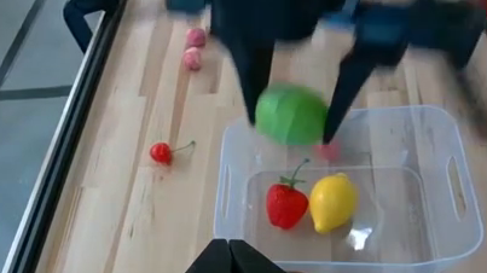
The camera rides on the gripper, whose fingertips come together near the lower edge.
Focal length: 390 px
How far is the tub @ 389,201 from my fingertips?
(A) 32.0 centimetres
(B) 15.6 centimetres

A

